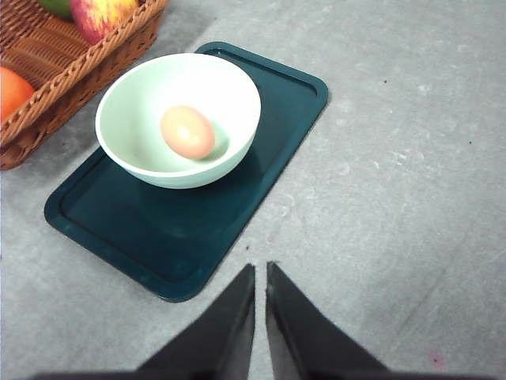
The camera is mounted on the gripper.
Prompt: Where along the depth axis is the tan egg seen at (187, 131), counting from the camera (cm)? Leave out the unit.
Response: 30.7

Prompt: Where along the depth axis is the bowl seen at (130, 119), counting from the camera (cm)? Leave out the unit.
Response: 31.8

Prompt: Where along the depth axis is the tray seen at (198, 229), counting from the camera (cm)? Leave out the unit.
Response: 30.3

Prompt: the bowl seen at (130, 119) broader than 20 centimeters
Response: no

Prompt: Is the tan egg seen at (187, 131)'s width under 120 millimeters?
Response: yes

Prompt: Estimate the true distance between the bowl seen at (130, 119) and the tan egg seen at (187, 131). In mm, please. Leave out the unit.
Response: 55

